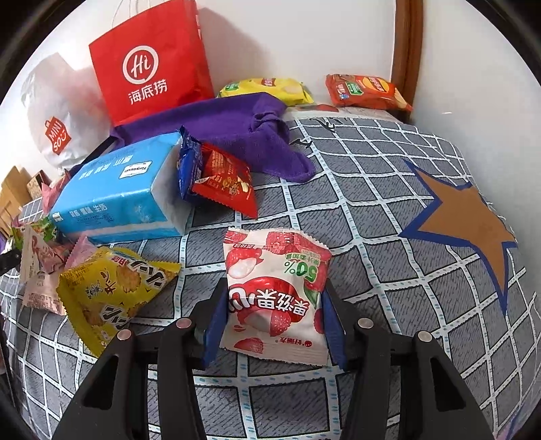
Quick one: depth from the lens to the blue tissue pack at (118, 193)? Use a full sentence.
Along the camera's viewing axis, the blue tissue pack at (118, 193) is 11.2 centimeters out.

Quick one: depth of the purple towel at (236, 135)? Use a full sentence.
Along the camera's viewing axis, the purple towel at (236, 135) is 18.1 centimeters out.

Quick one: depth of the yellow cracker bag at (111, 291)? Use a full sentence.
Along the camera's viewing axis, the yellow cracker bag at (111, 291) is 8.5 centimeters out.

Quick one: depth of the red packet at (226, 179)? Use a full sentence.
Along the camera's viewing axis, the red packet at (226, 179) is 14.8 centimeters out.

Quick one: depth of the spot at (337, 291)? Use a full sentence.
Along the camera's viewing axis, the spot at (337, 291) is 11.4 centimeters out.

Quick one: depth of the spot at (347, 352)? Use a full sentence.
Along the camera's viewing axis, the spot at (347, 352) is 6.5 centimeters out.

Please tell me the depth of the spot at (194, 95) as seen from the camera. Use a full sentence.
In this image, the depth of the spot at (194, 95) is roughly 31.2 centimeters.

